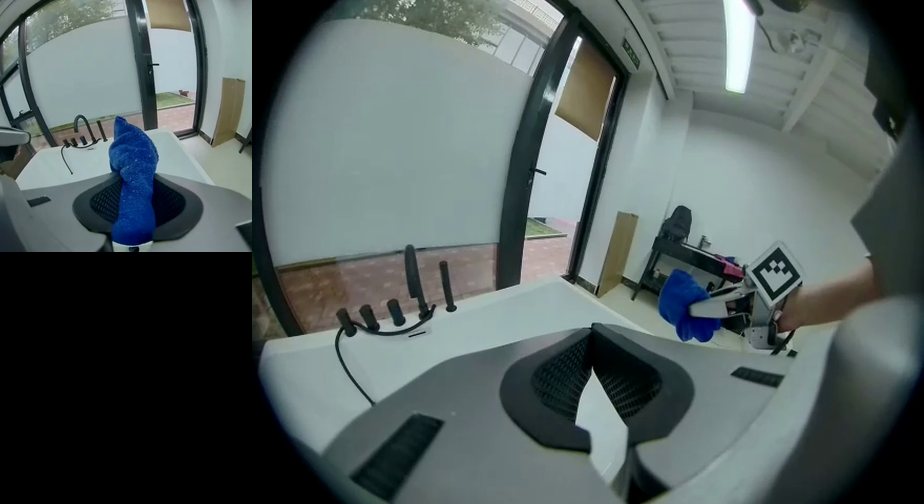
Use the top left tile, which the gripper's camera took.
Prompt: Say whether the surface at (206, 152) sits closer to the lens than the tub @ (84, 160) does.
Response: no

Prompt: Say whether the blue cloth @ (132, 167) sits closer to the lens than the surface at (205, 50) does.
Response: yes

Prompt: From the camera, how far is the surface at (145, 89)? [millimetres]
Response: Close to 1053 mm.

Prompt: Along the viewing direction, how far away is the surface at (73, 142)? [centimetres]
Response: The surface at (73, 142) sits about 81.5 cm away.

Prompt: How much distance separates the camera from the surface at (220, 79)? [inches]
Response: 27.6 in from the camera.

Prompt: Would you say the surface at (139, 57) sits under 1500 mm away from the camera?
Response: yes

